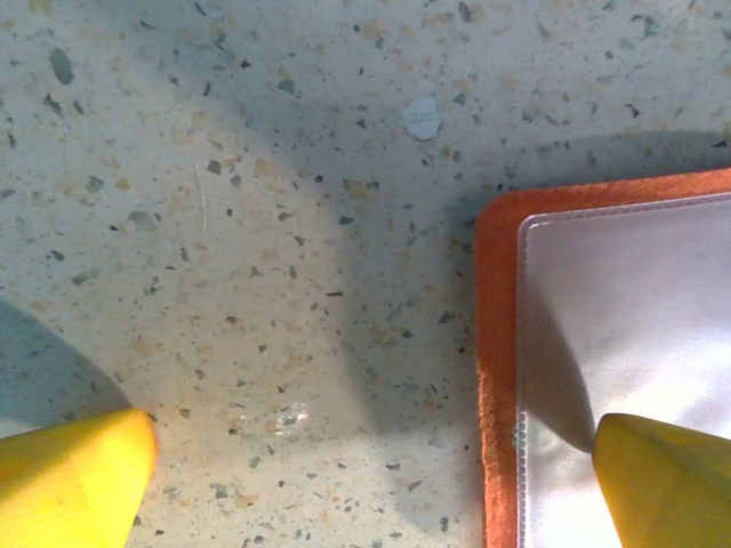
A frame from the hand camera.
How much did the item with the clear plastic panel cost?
The photo doesn't show its price, so I can't tell.
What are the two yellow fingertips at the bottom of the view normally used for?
Gripping and picking up objects.
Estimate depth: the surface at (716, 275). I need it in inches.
Depth: 3.7 inches.
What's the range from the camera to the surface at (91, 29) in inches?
Estimated at 2.9 inches.
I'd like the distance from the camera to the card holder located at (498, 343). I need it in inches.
Roughly 3.7 inches.
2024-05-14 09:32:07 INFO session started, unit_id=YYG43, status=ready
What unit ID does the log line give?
The log line gives the unit ID as YYG43.
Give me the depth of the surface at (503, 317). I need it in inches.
About 3.6 inches.
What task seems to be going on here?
Possibly reaching for a flat, orange-edged item.
